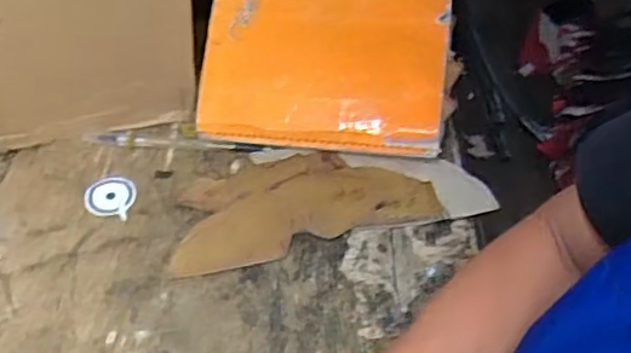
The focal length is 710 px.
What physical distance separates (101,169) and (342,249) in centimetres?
21.4

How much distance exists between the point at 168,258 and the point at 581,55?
1314 millimetres

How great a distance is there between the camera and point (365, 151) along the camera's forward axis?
57.2cm

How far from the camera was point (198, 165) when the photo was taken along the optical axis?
1.911 feet

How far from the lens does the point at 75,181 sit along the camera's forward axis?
1.880 ft

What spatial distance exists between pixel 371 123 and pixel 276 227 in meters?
0.113

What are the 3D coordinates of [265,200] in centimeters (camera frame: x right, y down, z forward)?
(-3.9, 1.9, 54.8)

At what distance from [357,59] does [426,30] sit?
6.0 centimetres

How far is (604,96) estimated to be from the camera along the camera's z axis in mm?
1517

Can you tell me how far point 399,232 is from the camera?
1.761 ft

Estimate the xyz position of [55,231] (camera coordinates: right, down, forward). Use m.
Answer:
(-0.201, 0.043, 0.540)

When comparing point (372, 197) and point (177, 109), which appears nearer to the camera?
point (372, 197)

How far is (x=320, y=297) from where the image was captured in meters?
0.496

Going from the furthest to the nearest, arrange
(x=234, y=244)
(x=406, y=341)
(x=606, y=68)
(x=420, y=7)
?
(x=606, y=68), (x=420, y=7), (x=234, y=244), (x=406, y=341)

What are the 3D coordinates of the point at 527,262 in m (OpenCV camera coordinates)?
(0.121, 0.049, 0.401)

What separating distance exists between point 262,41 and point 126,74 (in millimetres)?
116

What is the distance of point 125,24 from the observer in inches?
20.51

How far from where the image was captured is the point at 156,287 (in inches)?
19.80

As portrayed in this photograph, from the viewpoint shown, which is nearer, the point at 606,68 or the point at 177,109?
the point at 177,109

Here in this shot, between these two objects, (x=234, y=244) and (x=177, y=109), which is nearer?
(x=234, y=244)

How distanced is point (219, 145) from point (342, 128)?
106mm

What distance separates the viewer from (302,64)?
1.938ft

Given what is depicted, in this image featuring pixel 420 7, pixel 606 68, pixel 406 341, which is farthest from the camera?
pixel 606 68
